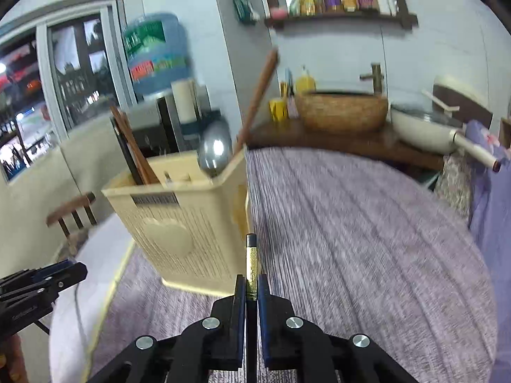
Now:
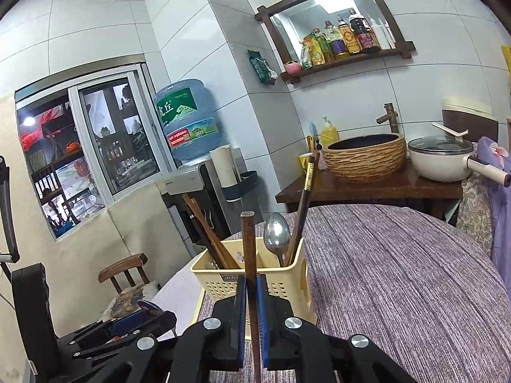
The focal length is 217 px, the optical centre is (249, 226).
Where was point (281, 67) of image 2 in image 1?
[266, 11]
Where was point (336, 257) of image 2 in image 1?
[293, 199]
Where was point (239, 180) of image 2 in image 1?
[199, 117]
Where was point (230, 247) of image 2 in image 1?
[158, 167]
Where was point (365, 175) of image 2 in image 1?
[338, 127]
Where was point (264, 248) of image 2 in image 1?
[197, 169]
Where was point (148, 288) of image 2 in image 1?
[93, 230]
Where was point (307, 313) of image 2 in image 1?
[243, 257]
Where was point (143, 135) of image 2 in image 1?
[107, 71]
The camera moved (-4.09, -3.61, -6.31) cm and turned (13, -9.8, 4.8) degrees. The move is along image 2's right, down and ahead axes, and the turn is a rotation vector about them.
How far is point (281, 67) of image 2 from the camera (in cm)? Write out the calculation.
Match in image 1: (266, 11)
Lens distortion: too large to triangulate
Depth by eye ≈ 99.6 cm
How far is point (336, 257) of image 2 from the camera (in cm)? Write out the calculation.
Match in image 1: (293, 199)
Lens distortion: too large to triangulate
Depth by eye ≈ 43.2 cm
